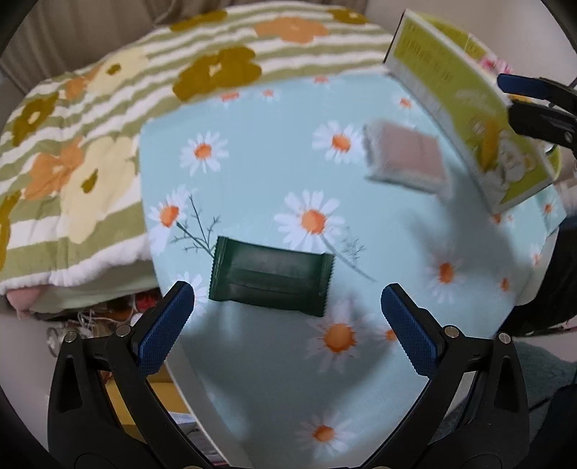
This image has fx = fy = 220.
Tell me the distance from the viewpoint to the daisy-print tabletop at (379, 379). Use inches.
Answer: 6.0 in
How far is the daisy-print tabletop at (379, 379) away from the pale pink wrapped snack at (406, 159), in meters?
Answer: 0.217 m
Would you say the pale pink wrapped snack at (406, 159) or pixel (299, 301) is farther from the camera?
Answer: The pale pink wrapped snack at (406, 159)
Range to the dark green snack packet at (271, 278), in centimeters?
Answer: 17.6 cm
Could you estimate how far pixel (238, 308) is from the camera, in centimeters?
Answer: 16.9 cm
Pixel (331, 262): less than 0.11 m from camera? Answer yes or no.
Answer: No
